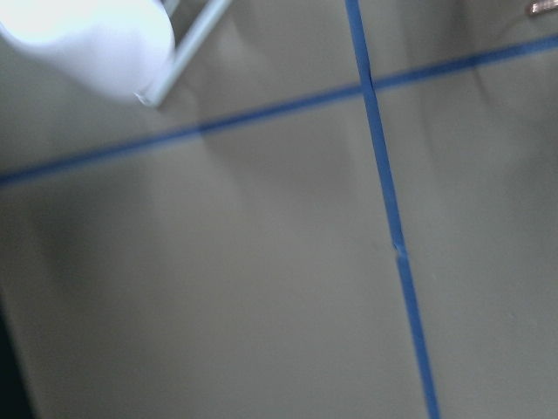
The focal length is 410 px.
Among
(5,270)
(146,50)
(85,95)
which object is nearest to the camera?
(146,50)

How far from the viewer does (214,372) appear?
0.38 metres

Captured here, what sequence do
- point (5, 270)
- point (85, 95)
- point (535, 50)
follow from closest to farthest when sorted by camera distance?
point (535, 50) → point (85, 95) → point (5, 270)

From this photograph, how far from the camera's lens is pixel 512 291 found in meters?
0.33

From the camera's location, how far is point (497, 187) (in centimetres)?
32.0

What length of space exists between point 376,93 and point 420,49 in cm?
4.7

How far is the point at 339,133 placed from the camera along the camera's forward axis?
33.4 cm

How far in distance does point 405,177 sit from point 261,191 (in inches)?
4.74

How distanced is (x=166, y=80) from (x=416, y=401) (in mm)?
351

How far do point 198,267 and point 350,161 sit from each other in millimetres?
164

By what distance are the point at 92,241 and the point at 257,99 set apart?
0.20 m

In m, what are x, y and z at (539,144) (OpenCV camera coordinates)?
(0.201, -0.052, 0.312)

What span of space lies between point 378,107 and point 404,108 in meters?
0.02

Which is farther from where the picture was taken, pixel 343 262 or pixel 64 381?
pixel 64 381

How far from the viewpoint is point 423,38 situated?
0.32m

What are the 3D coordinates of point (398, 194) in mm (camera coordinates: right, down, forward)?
(97, -14, 332)

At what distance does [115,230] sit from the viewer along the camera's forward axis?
37.4 centimetres

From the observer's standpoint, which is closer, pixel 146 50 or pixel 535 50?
pixel 146 50

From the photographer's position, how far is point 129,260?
1.231ft

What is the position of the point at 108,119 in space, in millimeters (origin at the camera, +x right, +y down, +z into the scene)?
(-153, -83, 362)

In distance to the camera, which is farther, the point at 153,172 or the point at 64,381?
the point at 64,381

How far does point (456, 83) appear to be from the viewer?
0.32m

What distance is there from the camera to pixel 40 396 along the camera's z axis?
407 millimetres
